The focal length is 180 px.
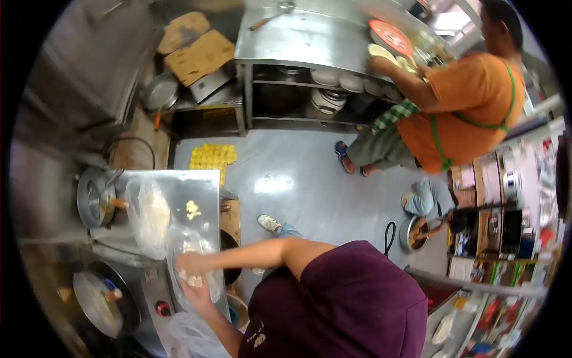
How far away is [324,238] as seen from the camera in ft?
4.641

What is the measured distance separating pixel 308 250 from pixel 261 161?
46.38 inches

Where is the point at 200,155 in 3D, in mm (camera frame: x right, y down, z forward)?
(-702, -172, 1300)

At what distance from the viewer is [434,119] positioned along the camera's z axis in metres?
0.489

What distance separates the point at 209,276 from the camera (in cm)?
47.1

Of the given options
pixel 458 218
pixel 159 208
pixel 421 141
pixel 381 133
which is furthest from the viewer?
pixel 458 218

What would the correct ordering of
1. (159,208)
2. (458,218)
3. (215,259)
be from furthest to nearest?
(458,218) > (159,208) > (215,259)

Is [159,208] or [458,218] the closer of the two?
[159,208]

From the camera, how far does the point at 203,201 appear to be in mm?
561

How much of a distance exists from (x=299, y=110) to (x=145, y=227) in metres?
1.336

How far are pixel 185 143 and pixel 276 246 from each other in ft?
4.361

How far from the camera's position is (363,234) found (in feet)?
4.770

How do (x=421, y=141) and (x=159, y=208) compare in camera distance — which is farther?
(x=421, y=141)

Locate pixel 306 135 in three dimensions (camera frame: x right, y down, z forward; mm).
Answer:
(131, -354, 1506)

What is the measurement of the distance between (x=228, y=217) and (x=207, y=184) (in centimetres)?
53.1

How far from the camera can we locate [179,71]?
2.166 feet

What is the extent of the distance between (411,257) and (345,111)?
1.593 meters

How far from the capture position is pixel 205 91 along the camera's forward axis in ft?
2.758

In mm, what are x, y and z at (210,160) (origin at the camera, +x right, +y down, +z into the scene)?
(-607, -132, 1300)

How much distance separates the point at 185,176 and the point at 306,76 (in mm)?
762

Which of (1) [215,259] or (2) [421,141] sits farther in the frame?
(2) [421,141]

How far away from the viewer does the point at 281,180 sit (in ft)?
4.637

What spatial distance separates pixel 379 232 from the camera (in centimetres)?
148.9
